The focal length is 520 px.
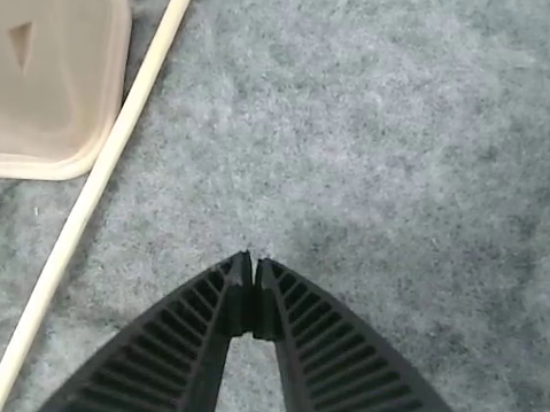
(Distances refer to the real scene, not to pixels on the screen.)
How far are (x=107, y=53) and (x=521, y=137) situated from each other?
12.9 cm

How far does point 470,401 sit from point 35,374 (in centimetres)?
12.2

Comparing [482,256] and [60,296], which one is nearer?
[482,256]

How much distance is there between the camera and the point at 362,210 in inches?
5.81

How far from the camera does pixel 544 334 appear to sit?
131 millimetres

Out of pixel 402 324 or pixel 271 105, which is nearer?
pixel 402 324

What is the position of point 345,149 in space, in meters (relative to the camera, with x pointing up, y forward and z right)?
(0.017, 0.152, 0.021)

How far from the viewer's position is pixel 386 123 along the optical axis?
0.152m

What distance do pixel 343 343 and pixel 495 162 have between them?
7.6 cm

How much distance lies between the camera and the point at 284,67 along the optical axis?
6.39 inches

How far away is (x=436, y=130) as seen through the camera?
14.8 cm

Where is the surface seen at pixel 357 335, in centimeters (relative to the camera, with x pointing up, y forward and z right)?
(-2.5, 10.0, 1.6)

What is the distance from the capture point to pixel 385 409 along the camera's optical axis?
8.3 cm

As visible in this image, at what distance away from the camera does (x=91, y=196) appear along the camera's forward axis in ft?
0.536

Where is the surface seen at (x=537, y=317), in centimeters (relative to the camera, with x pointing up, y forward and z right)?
(-2.9, 13.3, 6.7)

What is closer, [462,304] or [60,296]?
[462,304]

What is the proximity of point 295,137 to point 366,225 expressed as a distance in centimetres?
3.5

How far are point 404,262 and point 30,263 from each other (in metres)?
0.114

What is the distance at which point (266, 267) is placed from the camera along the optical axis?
0.420ft

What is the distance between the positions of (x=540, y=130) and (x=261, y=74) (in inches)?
3.30

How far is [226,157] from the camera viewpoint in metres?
0.160
